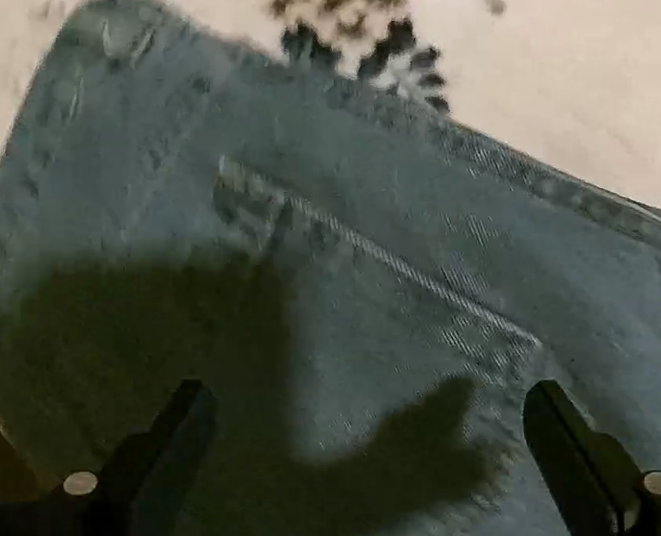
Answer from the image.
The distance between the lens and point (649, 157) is 15.3 cm.
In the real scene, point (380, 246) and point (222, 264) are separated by 5.3 cm, point to point.
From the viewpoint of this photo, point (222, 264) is 15.7 cm away.
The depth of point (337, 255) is 15.0 cm.
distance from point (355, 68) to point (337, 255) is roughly 7.9 cm
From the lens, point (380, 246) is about 14.7 cm away.
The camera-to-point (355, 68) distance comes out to 17.6 cm.
